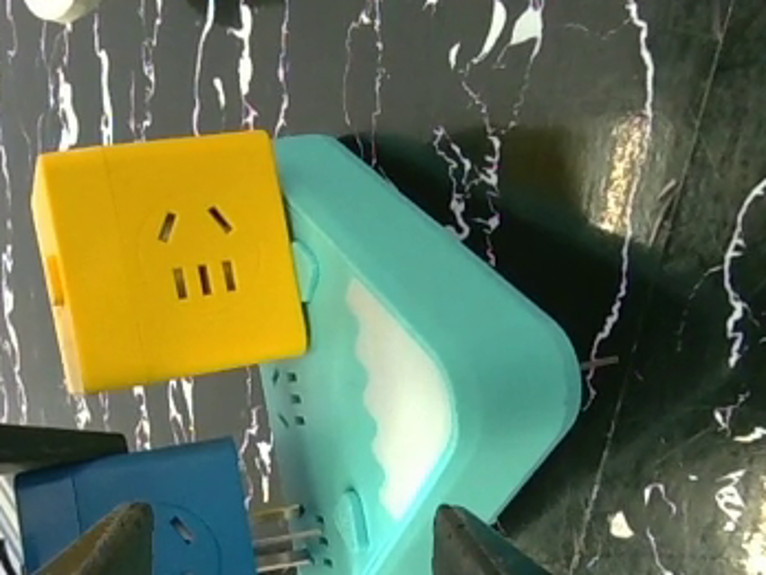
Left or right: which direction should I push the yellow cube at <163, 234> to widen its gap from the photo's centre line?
left
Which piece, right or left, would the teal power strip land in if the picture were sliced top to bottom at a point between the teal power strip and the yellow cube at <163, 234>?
right
